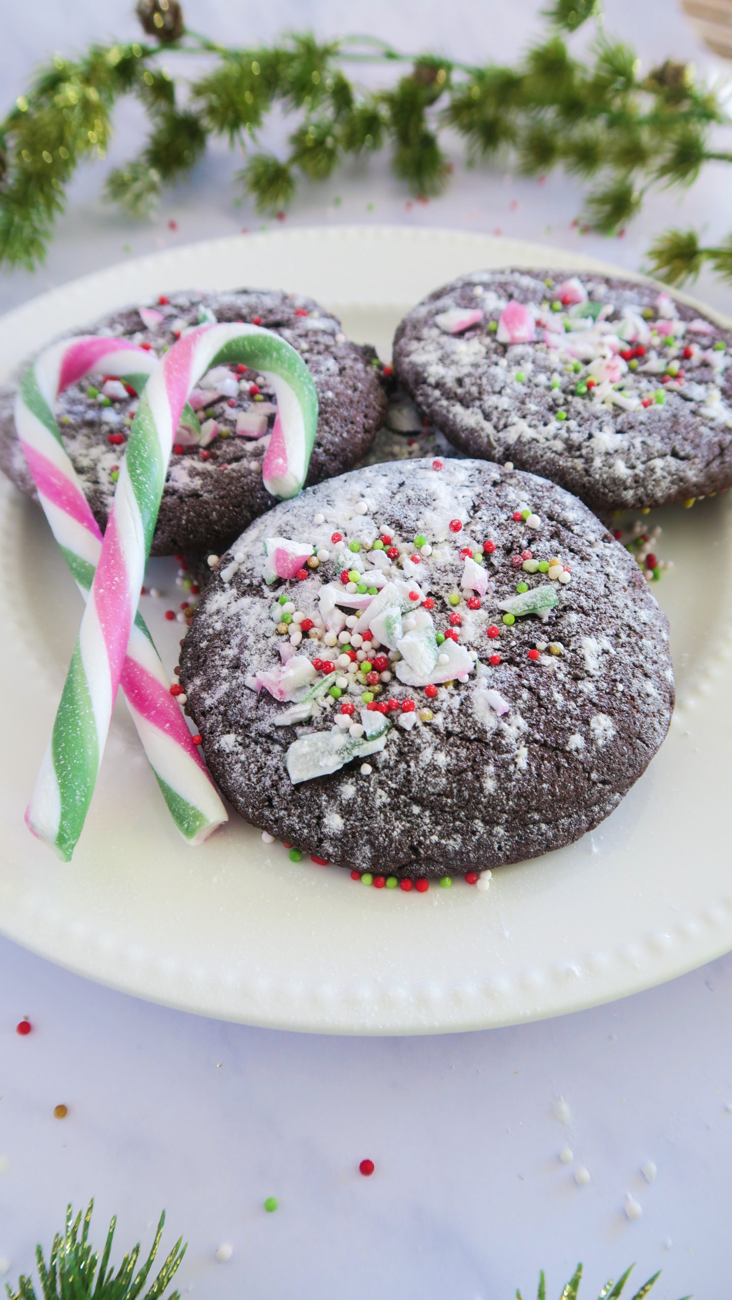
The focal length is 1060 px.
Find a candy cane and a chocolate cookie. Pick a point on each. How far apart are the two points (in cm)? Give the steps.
Candy cane: at (134, 551), depth ~ 16.6 cm
Chocolate cookie: at (429, 670), depth ~ 15.9 cm
Gap across the image ~ 4.9 cm
Depth gap = 16.6 - 15.9 = 0.7 cm
Straight-line distance = sqrt(gap across the image**2 + depth gap**2) = sqrt(4.9**2 + 0.7**2) = 4.9 cm
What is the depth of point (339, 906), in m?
0.16
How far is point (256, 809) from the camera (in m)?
0.16
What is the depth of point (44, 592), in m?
0.20
